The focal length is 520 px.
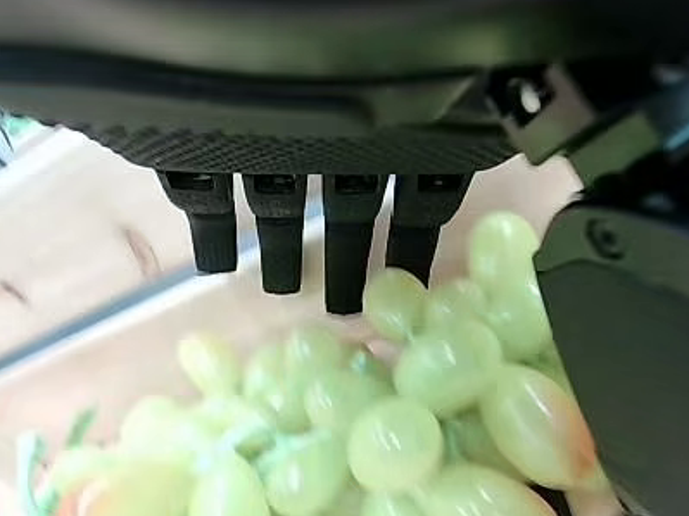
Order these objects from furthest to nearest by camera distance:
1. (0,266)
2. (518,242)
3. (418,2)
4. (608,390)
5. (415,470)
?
(0,266)
(518,242)
(415,470)
(608,390)
(418,2)

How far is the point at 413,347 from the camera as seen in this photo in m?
0.121

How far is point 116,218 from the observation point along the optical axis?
18.5 centimetres

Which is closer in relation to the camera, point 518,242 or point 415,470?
point 415,470

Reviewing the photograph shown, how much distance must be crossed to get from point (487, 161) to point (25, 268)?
0.184 metres

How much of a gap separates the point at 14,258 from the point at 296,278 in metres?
0.117

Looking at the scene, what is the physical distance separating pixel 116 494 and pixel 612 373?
0.101m

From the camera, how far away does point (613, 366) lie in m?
0.066

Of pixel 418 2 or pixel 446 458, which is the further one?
pixel 446 458

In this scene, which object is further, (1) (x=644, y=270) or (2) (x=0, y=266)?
(2) (x=0, y=266)

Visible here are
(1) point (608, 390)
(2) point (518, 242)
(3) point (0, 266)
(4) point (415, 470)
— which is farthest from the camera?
(3) point (0, 266)

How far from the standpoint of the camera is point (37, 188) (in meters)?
0.179

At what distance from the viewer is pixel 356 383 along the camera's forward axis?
0.407 ft

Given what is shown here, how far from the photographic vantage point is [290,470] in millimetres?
113

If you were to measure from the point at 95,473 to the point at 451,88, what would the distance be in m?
0.110

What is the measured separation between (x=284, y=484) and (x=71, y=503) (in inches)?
1.88

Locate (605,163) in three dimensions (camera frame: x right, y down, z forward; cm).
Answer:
(2.7, -1.0, 5.9)

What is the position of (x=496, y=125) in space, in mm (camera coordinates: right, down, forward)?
(18, -16, 68)

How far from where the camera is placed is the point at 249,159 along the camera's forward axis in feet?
0.258

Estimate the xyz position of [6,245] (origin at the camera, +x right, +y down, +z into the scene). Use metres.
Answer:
(-0.126, -0.005, 0.191)

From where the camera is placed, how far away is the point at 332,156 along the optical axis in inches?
3.06

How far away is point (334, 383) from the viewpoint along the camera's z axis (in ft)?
0.406
